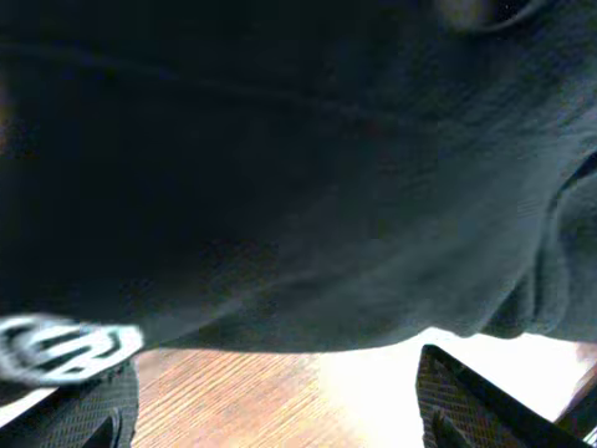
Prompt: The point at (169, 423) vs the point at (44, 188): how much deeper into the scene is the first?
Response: That's about 4.4 centimeters.

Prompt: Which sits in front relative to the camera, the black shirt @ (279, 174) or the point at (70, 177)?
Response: The nearer one is the point at (70, 177).

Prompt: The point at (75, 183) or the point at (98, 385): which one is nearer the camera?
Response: Should be the point at (98, 385).

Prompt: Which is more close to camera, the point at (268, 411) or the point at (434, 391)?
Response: Pretty sure it's the point at (434, 391).

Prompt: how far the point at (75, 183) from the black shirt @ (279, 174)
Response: About 5.8 centimeters apart.

